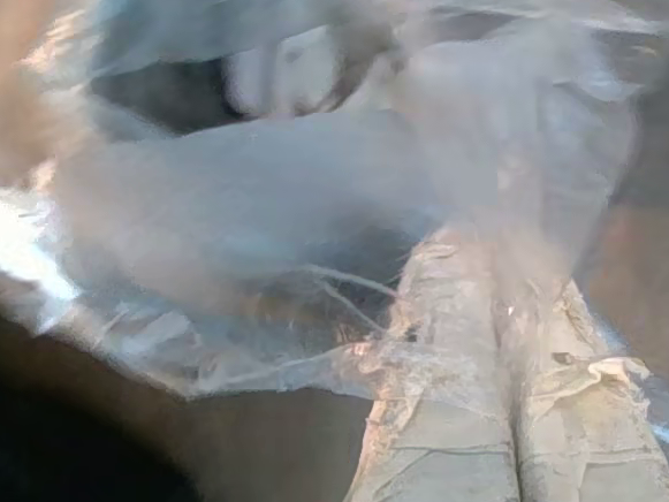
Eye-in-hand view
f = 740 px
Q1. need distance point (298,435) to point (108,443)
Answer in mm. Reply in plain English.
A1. They're about 170 millimeters apart.

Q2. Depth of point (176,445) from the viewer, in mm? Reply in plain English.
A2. Point (176,445) sits about 740 millimeters away.

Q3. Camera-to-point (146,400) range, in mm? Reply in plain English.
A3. 727 millimeters or so.

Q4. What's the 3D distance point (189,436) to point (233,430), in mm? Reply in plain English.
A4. Somewhere around 47 millimeters.

